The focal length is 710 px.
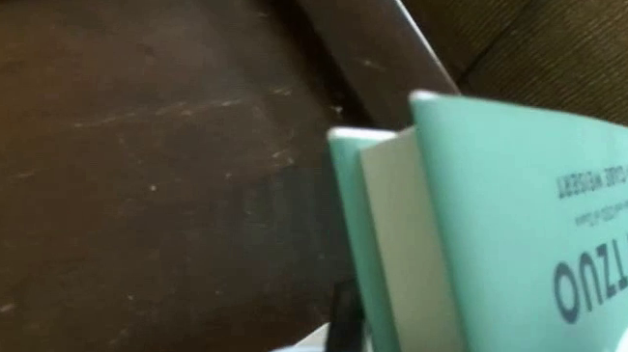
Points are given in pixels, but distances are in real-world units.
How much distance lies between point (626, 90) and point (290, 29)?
10.00 inches

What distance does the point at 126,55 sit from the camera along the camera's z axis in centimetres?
23.4

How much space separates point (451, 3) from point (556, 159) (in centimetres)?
35.5

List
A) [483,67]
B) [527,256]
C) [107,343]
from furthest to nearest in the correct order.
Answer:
[483,67], [107,343], [527,256]

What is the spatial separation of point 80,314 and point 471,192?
0.109 m

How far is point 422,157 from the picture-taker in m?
0.136

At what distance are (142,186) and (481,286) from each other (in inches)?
4.64

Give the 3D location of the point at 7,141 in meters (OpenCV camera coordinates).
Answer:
(-0.081, -0.009, 0.199)

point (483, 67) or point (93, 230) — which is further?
point (483, 67)

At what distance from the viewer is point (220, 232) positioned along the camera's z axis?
0.722ft

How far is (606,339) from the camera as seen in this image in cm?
16.3

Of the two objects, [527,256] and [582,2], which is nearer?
[527,256]

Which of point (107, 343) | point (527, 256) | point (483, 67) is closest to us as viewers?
point (527, 256)

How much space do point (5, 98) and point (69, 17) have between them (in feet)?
0.124

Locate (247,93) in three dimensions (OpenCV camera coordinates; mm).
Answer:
(-22, -28, 253)

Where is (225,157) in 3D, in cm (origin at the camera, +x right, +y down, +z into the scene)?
(-2.8, -0.6, 23.5)

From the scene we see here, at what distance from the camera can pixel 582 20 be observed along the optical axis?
43.9 cm

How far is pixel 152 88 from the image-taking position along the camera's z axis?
233mm

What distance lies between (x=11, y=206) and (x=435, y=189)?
0.380ft

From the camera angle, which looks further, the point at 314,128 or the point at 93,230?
the point at 314,128

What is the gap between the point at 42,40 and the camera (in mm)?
221

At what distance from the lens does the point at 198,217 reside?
21.9cm

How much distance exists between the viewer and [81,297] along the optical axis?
18.8 cm
